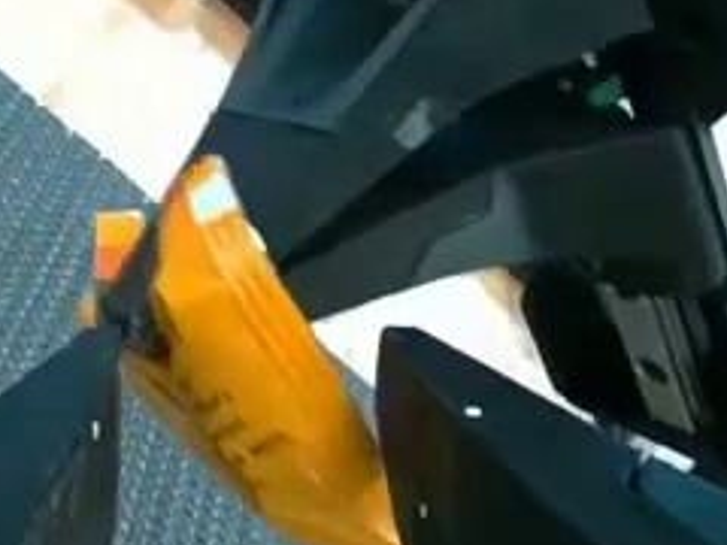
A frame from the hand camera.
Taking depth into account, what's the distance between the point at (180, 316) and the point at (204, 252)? Close to 0.8 centimeters.
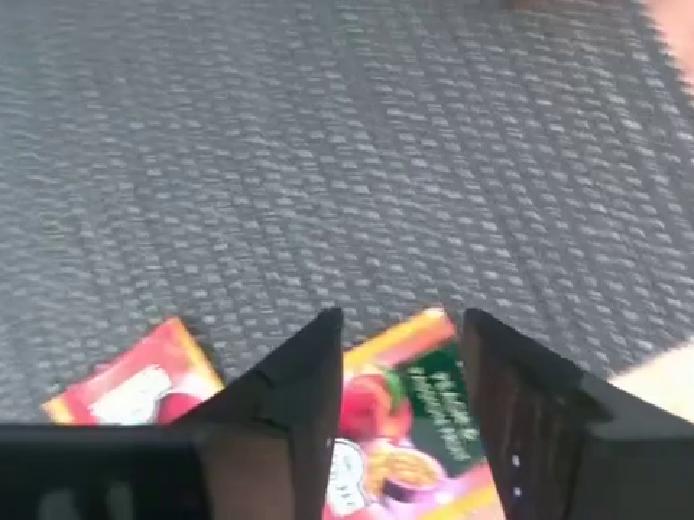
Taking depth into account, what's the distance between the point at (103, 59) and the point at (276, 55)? Close to 7.3 centimeters.
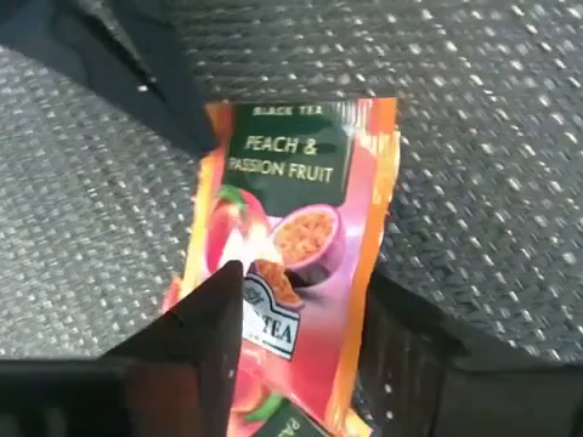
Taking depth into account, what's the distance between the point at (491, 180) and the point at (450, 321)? Close to 4.2 centimeters.
